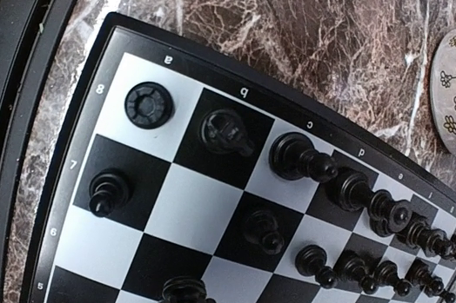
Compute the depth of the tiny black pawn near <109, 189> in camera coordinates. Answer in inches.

4.2 in

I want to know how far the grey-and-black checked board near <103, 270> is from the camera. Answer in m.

0.121 m

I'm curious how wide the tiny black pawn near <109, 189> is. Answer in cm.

1.7 cm

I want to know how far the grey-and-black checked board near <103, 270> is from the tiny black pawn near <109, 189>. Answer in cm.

4.1 cm

